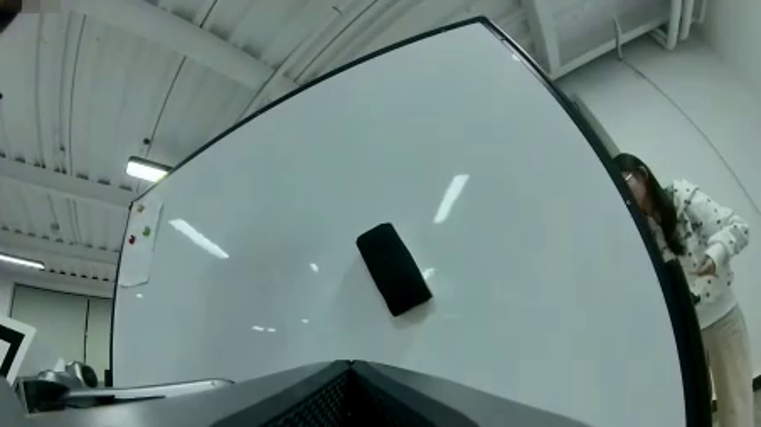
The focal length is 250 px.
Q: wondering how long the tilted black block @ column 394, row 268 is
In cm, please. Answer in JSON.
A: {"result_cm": 11.0}
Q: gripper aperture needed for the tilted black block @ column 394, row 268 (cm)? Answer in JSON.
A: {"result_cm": 5.3}
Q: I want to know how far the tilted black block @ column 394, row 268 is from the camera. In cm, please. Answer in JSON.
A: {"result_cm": 29.4}
